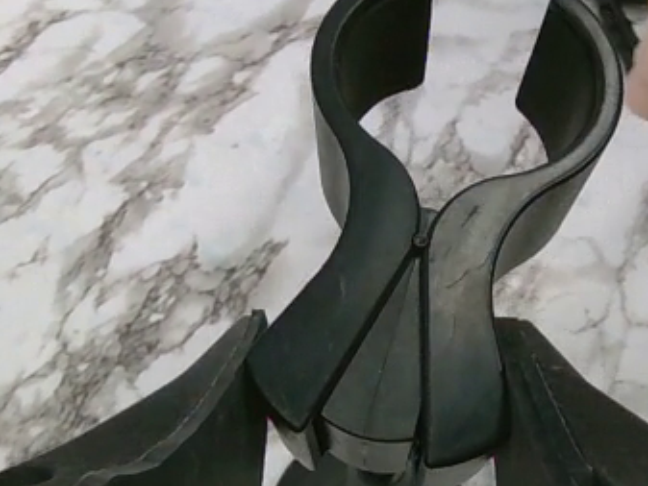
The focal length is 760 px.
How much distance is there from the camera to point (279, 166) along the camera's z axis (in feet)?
1.70

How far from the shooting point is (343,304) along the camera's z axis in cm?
12.1

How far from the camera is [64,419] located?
446mm

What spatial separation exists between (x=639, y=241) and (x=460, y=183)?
0.13 m

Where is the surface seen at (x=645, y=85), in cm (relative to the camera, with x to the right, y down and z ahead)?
(12.7, -6.3, 28.4)

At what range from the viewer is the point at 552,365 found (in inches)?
4.38

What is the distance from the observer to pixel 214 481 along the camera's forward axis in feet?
0.32

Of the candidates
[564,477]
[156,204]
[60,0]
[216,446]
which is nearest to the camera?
[564,477]

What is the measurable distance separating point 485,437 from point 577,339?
0.37 metres

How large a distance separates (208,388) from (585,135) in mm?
78

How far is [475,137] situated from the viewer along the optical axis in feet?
1.72

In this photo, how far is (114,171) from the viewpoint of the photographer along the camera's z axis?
52.0 centimetres

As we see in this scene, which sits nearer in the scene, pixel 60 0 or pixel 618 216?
pixel 618 216

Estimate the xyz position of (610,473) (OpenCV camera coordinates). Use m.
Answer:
(0.028, 0.023, 0.071)

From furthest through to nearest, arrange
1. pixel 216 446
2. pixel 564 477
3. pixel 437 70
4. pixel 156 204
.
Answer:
pixel 437 70
pixel 156 204
pixel 216 446
pixel 564 477

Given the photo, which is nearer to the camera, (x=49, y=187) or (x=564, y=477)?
(x=564, y=477)

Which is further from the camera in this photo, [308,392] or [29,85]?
[29,85]

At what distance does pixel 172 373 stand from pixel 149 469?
38.7 centimetres

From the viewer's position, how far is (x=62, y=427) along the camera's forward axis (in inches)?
17.51

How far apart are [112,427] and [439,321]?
50mm

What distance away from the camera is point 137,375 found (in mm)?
456

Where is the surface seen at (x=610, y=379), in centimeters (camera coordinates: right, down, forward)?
(17.6, 8.4, 44.4)

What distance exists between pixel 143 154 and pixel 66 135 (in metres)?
0.06
